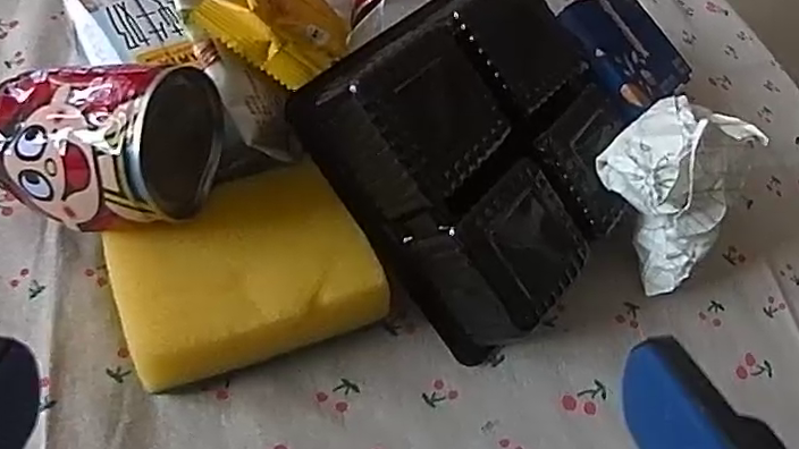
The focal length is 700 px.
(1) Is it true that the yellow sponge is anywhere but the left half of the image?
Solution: no
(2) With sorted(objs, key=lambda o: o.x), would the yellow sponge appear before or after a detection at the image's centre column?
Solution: before
